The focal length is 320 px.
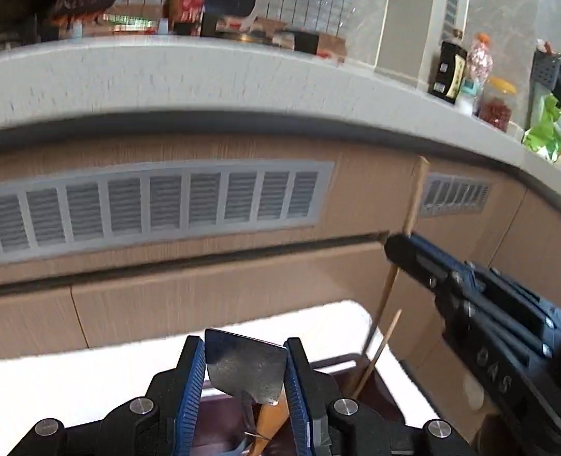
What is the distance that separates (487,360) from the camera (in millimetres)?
96

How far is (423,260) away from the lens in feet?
0.51

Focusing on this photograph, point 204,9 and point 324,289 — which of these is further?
point 204,9

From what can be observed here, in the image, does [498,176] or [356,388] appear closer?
[356,388]

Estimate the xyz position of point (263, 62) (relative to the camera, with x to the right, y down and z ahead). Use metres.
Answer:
(-0.010, -0.132, 0.229)

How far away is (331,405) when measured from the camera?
0.07 metres

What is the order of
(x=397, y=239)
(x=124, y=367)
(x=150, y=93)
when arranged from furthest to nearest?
(x=124, y=367)
(x=150, y=93)
(x=397, y=239)

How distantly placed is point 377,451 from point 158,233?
27.7 cm

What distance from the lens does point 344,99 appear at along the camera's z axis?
0.28 m

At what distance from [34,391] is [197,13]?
758 mm

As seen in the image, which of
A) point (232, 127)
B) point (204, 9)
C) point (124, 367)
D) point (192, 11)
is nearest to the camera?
point (232, 127)

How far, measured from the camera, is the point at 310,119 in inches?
12.10

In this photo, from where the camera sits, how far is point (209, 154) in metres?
0.28

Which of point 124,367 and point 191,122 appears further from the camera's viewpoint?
point 124,367

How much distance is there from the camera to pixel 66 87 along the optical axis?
16.6 centimetres

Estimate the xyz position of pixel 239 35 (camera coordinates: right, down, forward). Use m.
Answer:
(-0.060, -0.330, 0.470)

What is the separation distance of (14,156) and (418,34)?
1023mm

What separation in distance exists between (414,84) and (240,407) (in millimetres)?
962

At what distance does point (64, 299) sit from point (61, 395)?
11.0 cm

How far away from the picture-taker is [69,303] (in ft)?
0.91

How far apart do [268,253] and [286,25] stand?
0.70 metres

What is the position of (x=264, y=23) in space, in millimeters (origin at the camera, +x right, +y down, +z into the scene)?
(-24, -553, 732)

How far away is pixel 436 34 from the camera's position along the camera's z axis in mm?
758
